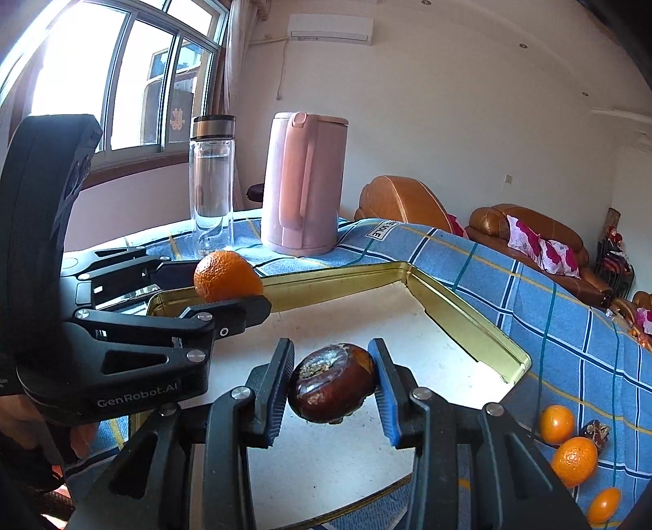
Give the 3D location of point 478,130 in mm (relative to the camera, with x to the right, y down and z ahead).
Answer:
(1522, -1533, 1874)

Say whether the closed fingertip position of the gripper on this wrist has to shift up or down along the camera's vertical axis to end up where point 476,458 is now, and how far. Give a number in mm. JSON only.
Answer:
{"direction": "down", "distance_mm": 18}

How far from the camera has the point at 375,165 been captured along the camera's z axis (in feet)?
7.215

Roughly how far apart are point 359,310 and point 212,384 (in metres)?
0.167

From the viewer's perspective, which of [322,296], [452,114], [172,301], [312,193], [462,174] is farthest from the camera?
[462,174]

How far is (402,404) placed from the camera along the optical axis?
2.78 inches

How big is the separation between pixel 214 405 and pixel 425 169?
8.461 ft

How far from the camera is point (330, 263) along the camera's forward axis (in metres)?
0.379

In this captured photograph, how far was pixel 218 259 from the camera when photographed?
13.9 centimetres

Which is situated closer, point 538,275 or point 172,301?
point 172,301

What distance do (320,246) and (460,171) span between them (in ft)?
7.939

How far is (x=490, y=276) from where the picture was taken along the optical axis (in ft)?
1.037

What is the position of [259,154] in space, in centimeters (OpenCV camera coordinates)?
(-68.9, -125.3, 219.4)

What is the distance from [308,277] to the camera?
0.816 ft

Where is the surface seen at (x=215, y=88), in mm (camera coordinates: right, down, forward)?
(-958, -1621, 1486)

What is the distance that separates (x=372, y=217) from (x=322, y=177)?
133.9 cm

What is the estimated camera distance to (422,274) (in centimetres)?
27.7

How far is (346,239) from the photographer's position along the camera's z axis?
17.32 inches

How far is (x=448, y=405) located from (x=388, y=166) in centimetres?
247.1

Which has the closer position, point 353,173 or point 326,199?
point 326,199

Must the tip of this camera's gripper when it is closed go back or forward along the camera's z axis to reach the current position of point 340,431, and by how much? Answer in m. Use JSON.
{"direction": "forward", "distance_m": 0.019}

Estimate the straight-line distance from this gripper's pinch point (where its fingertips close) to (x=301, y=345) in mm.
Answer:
96

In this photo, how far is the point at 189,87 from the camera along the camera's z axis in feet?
4.520

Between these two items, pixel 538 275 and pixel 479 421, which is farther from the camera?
pixel 538 275

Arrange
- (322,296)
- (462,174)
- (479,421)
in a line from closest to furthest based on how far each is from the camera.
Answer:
(479,421) < (322,296) < (462,174)

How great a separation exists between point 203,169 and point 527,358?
0.413 m

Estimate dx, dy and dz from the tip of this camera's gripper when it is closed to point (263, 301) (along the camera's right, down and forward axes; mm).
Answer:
(-39, -25, 11)
